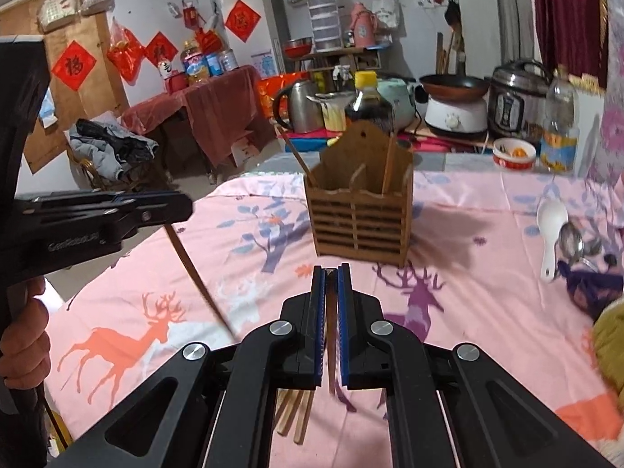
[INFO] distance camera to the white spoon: 373 millimeters
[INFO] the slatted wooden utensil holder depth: 376 millimeters
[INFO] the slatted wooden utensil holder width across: 149 millimeters
